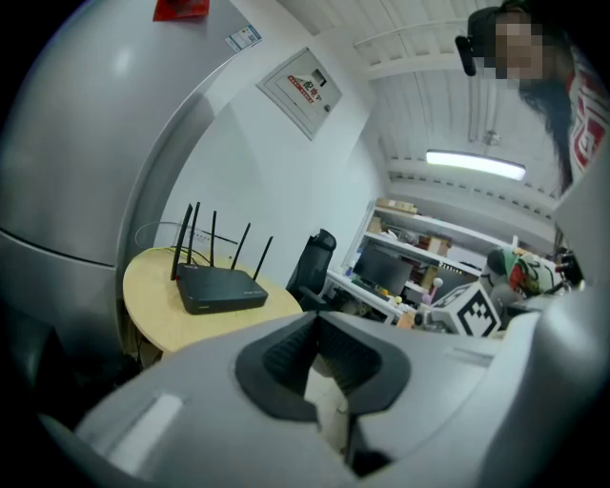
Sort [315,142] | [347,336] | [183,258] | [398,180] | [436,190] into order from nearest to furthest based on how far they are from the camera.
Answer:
[347,336], [183,258], [315,142], [436,190], [398,180]

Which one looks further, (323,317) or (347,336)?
(323,317)

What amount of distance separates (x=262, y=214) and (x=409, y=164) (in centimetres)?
231.9

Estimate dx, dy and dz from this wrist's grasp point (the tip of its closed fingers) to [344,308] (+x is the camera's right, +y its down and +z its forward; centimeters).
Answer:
(41.7, 75.4, 150.4)

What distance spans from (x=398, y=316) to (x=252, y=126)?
5.111 feet

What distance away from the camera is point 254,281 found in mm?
468

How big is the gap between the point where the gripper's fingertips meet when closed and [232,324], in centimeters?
28.5

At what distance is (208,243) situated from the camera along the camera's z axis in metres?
0.591

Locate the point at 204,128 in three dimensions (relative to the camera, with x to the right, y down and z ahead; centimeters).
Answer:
(-46.7, -50.6, 45.5)

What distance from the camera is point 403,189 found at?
208.4cm

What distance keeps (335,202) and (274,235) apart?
805 millimetres

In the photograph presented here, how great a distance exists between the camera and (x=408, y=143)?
1.519m

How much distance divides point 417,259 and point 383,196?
1130 millimetres

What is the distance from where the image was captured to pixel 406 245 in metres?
1.513

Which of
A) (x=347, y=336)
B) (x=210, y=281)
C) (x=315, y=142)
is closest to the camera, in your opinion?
(x=347, y=336)

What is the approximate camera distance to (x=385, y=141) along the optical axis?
1696mm

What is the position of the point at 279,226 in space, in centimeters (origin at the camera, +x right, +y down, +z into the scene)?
(-17.6, -9.1, 84.4)

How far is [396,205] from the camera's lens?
1.613 metres

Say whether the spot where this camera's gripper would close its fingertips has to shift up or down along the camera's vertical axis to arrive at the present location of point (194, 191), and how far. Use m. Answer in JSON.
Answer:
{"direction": "up", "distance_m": 0.269}

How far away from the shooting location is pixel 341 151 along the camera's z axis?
0.967 m

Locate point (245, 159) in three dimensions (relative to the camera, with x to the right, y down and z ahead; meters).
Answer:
(-0.302, -0.388, 0.594)

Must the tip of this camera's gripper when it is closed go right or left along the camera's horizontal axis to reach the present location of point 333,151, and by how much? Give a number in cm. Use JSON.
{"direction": "right", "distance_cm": 16.1}

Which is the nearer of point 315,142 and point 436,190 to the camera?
point 315,142

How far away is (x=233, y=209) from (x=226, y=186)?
4.49 inches

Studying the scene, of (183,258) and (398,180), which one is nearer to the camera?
(183,258)

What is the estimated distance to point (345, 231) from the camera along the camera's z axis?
65.78 inches

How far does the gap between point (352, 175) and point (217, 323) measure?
1629 millimetres
